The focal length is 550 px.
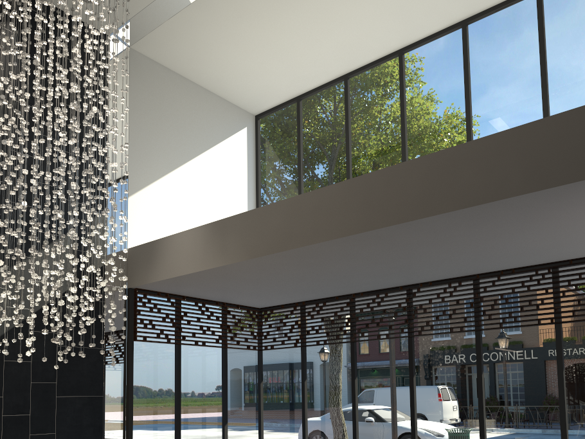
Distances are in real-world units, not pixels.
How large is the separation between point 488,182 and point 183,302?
462 centimetres

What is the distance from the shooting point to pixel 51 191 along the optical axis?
6.47 meters

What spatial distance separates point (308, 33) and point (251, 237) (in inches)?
126

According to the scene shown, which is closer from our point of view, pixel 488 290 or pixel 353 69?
pixel 488 290

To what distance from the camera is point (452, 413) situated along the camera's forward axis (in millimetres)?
6152

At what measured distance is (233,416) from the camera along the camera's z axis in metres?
7.66

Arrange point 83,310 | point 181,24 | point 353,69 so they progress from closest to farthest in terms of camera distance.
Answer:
point 83,310
point 181,24
point 353,69

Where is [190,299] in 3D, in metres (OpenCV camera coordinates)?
(-1.39, 1.08, 7.52)

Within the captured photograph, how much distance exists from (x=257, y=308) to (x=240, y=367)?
38.1 inches

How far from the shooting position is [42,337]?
19.4ft

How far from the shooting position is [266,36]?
767cm

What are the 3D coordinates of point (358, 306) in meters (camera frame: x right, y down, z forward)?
(0.88, 1.14, 7.38)

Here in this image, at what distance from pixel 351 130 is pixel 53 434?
18.0ft

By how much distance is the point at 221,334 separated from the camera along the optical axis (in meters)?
7.86

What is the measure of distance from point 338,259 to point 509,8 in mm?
3711

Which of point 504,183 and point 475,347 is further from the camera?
point 475,347

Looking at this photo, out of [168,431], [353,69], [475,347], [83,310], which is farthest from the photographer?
[353,69]

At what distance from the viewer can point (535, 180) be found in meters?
3.93

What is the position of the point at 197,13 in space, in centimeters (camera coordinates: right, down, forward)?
(-111, -234, 728)

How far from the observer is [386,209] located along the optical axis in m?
4.67

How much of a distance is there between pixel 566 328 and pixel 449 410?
1589 mm

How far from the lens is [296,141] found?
8833mm

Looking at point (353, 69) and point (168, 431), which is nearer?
point (168, 431)
